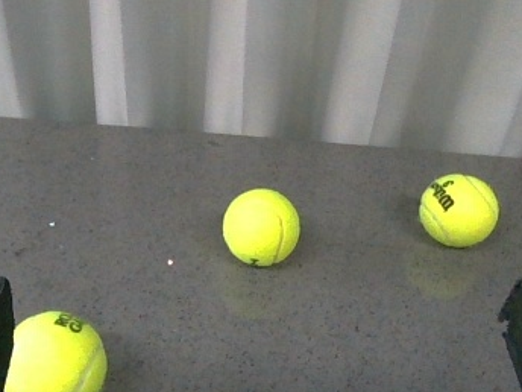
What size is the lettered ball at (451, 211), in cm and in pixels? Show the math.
Actual size ≈ 6.7 cm
Endpoints: (419, 211), (498, 211)
Size in pixels = 498 − 419 = 79 px
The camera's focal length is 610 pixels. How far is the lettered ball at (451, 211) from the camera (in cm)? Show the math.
Depth = focal length × actual size / size in pixels = 610 × 6.7 / 79 = 51.7 cm
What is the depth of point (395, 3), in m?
0.635
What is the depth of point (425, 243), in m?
0.573
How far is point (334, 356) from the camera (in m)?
0.448
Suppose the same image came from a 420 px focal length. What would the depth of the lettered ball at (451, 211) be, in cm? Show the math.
Depth = focal length × actual size / size in pixels = 420 × 6.7 / 79 = 35.6 cm
